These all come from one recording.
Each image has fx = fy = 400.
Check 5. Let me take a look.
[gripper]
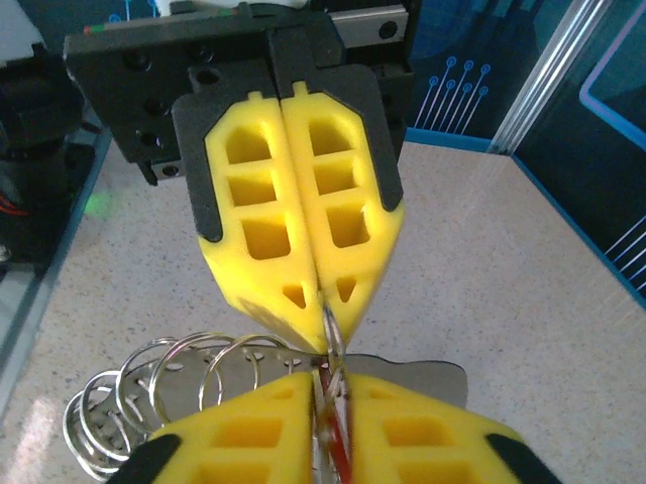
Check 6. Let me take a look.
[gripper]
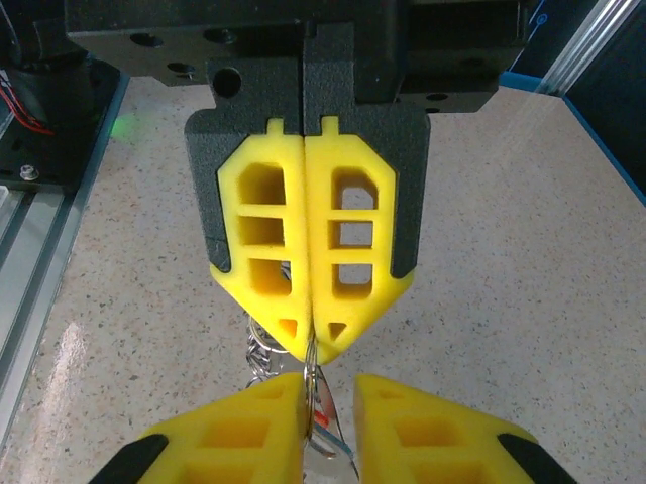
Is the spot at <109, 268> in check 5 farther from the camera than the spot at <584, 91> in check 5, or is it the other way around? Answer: The spot at <584, 91> in check 5.
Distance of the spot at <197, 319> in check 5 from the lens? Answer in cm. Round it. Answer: 36 cm.
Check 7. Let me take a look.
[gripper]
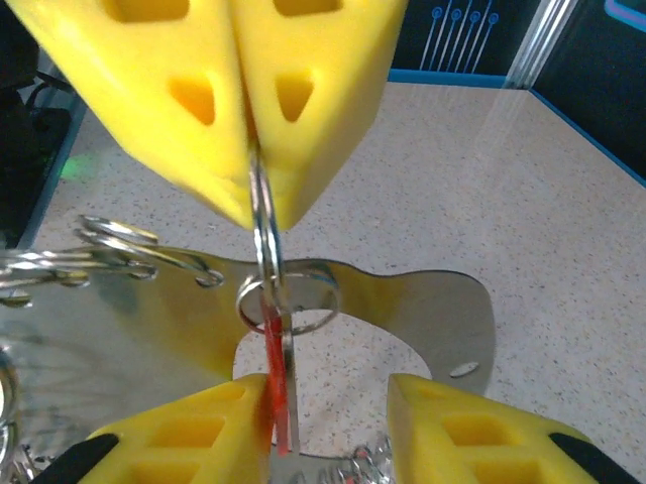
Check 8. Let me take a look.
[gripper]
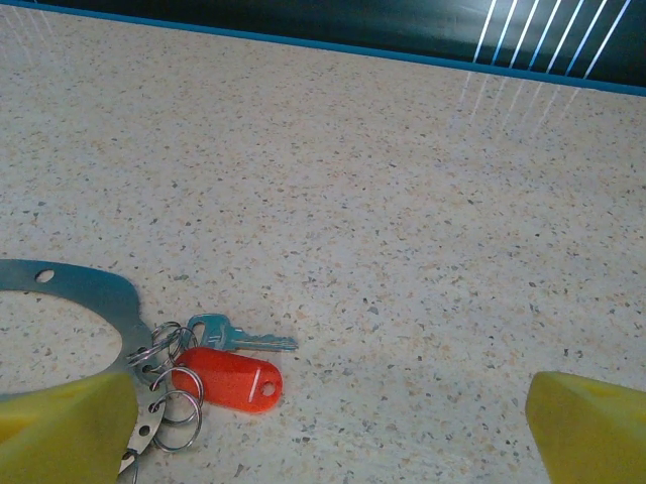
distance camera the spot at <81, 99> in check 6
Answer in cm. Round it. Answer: 36 cm.
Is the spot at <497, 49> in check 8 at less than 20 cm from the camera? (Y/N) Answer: N.
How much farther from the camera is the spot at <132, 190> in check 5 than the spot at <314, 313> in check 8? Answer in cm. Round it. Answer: 26 cm.
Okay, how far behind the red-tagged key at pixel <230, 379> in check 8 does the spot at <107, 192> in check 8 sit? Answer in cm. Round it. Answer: 8 cm.
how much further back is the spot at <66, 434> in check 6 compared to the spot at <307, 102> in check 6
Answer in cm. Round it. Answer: 16 cm.
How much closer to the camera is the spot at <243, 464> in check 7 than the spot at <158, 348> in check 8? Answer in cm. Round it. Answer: 11 cm.
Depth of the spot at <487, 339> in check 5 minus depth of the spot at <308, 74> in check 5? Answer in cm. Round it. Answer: 33 cm.
